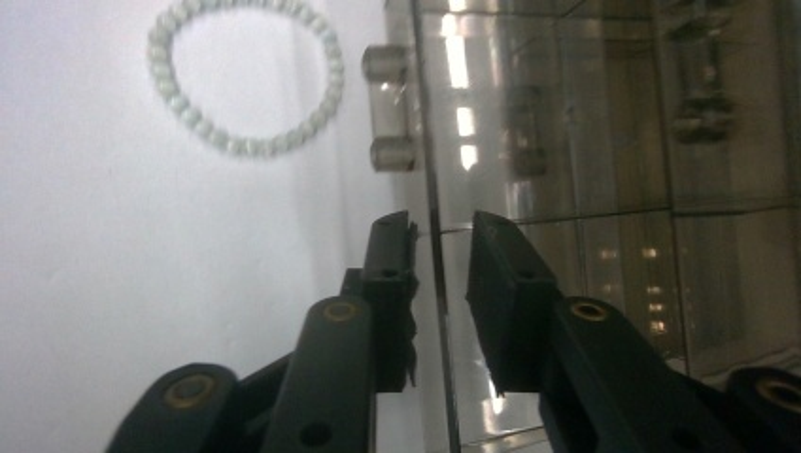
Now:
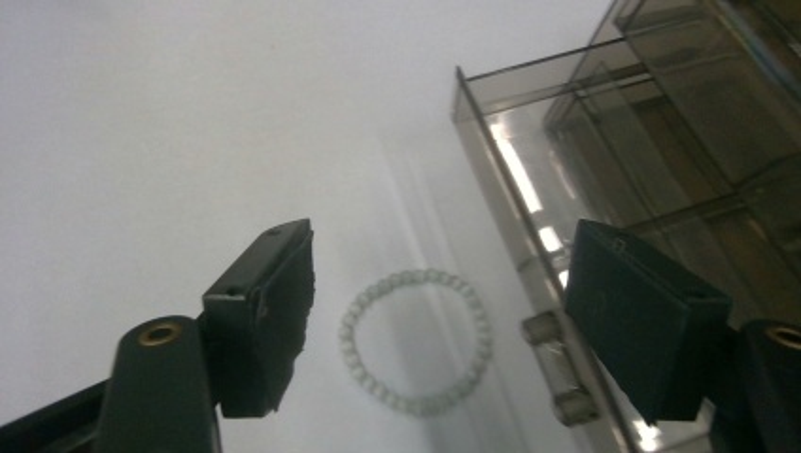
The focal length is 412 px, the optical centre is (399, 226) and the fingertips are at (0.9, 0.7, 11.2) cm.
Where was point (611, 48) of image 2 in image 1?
out of view
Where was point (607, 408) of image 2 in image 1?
[424, 165]
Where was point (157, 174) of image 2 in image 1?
out of view
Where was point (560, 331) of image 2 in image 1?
[404, 71]
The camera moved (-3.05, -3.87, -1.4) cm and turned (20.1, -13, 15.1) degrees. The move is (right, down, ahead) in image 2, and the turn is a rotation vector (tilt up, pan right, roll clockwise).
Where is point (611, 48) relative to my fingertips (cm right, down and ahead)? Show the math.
Same point in image 1: out of view, so can't triangulate
Estimated depth ≈ 16.7 cm
Right of the camera = (x − centre x) × depth ÷ focal length = (611 − 399) × 16.7 ÷ 412 = 8.6 cm
Down from the camera = (y − centre y) × depth ÷ focal length = (48 − 226) × 16.7 ÷ 412 = -7.2 cm
From the fingertips = (right, down, depth) − fingertips = (8.6, -7.2, 16.7) − (0.9, 0.7, 11.2) = (7.7, -7.9, 5.5) cm
Is that point where the fingertips would close? no
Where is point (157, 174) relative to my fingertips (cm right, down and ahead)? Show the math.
Same point in image 1: out of view, so can't triangulate
Estimated depth ≈ 21.0 cm
Right of the camera = (x − centre x) × depth ÷ focal length = (157 − 399) × 21.0 ÷ 412 = -12.3 cm
Down from the camera = (y − centre y) × depth ÷ focal length = (174 − 226) × 21.0 ÷ 412 = -2.7 cm
From the fingertips = (right, down, depth) − fingertips = (-12.3, -2.7, 21.0) − (0.9, 0.7, 11.2) = (-13.2, -3.4, 9.8) cm
Is that point where the fingertips would close? no
